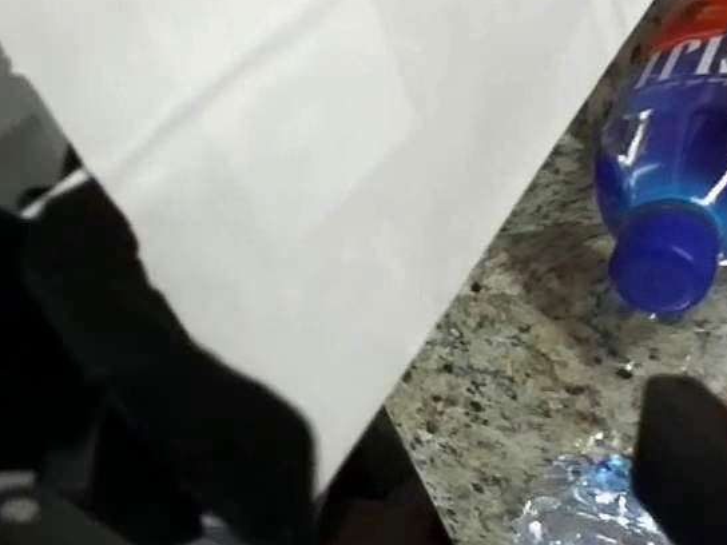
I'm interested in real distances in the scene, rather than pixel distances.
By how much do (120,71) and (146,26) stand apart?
0.010 m

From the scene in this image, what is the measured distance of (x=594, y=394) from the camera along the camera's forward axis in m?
0.461

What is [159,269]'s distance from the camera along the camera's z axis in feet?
0.568

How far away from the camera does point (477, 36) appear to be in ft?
0.825

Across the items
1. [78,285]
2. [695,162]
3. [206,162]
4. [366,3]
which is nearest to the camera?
[78,285]

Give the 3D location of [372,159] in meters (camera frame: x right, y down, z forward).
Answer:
(0.001, -0.024, 0.218)

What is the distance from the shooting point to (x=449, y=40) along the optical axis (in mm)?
241

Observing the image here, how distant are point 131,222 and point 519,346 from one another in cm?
31.6

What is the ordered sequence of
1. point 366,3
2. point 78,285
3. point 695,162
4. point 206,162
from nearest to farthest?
point 78,285 < point 206,162 < point 366,3 < point 695,162

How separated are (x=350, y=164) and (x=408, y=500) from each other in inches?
81.26

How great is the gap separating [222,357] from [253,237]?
0.024 meters

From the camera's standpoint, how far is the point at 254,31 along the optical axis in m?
0.190

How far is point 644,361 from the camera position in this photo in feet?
1.436

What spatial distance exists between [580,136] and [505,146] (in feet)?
0.560

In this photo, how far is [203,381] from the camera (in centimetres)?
16.7

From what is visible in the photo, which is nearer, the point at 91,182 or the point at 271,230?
the point at 91,182

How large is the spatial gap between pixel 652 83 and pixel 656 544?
0.689 ft

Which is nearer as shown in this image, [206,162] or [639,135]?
[206,162]

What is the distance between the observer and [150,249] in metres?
0.172

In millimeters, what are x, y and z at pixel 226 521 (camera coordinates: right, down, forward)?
(-23, 43, 165)

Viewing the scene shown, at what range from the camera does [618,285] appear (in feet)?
1.098

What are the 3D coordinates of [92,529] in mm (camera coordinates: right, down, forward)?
(-30, 29, 106)
